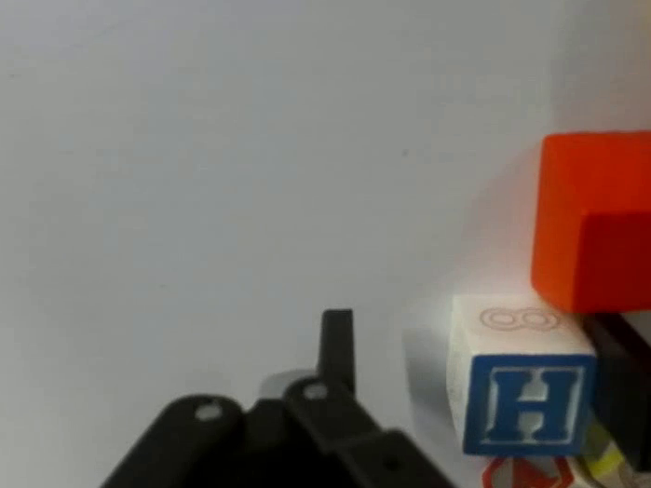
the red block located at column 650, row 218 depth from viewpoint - 13.1cm.
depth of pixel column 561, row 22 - 14.8cm.
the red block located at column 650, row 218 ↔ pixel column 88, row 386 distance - 15.0cm.
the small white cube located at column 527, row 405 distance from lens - 15.1cm.
